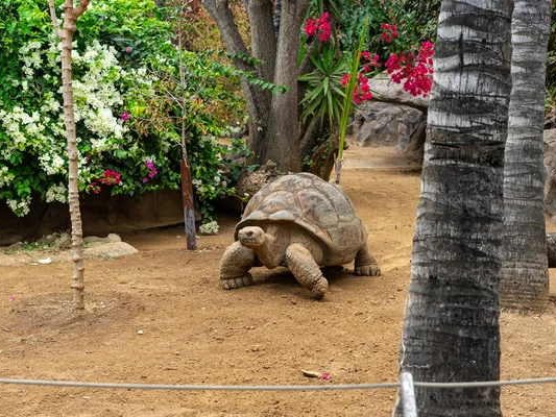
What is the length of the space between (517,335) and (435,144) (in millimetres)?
2732

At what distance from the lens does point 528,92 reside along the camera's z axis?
18.6ft

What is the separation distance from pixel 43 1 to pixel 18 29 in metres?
0.46

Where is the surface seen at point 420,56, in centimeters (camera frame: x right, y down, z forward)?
(182, -193, 959)

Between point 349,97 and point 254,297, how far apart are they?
283 centimetres

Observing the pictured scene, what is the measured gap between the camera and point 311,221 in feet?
20.6

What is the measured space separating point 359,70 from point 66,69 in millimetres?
5433

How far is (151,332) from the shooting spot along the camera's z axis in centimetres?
518

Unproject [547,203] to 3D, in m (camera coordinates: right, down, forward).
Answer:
(3.40, -0.06, 9.56)

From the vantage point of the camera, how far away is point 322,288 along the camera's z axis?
5917mm

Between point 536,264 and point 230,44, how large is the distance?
5543 millimetres

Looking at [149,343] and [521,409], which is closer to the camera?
[521,409]

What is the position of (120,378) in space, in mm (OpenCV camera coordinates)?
(-896, 970, 4278)

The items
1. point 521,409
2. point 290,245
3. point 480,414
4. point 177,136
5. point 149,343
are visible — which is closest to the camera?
point 480,414

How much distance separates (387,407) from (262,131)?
6.32 metres

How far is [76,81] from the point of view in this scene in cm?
805

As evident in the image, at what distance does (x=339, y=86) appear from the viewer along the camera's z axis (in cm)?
990

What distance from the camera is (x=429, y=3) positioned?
48.6ft

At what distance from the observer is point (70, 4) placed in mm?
5263

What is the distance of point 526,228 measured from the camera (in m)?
5.76

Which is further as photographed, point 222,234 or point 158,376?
point 222,234

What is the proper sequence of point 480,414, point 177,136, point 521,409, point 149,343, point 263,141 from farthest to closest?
point 263,141 > point 177,136 > point 149,343 > point 521,409 > point 480,414

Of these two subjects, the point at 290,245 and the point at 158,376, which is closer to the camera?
the point at 158,376
